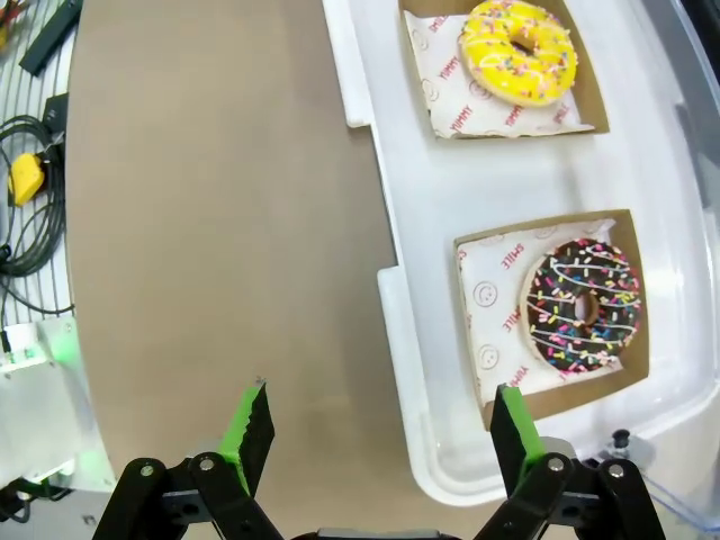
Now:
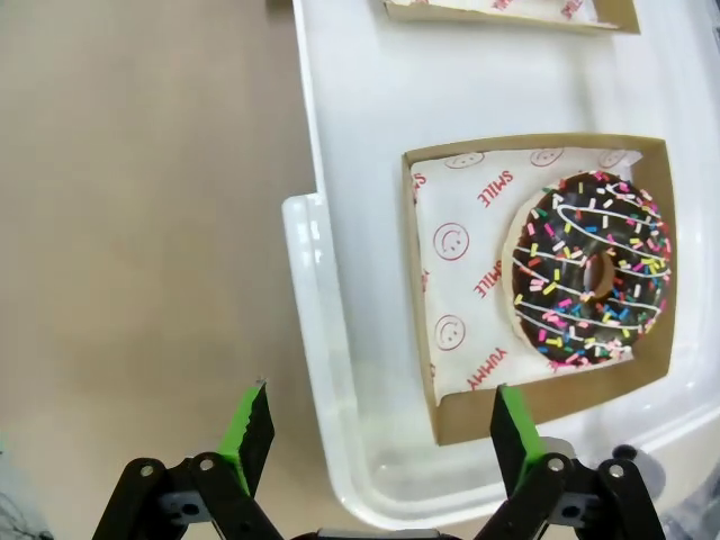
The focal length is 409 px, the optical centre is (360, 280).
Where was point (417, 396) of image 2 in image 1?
[472, 402]
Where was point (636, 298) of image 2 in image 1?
[614, 322]
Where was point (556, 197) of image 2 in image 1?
[552, 259]
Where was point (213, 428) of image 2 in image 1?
[317, 438]
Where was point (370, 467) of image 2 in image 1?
[439, 455]
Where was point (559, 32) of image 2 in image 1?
[553, 137]
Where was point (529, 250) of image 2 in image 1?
[536, 295]
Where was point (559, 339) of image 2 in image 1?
[562, 353]
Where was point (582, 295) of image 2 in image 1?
[574, 322]
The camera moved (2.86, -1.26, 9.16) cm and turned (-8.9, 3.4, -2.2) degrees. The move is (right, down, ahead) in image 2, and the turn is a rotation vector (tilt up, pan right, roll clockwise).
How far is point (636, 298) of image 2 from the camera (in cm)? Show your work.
Match in image 1: (614, 322)
Lens distortion: too large to triangulate
Depth by eye ≈ 16.4 cm
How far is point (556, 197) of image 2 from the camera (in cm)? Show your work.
Match in image 1: (552, 259)
Lens distortion: too large to triangulate
Depth by eye ≈ 16.1 cm
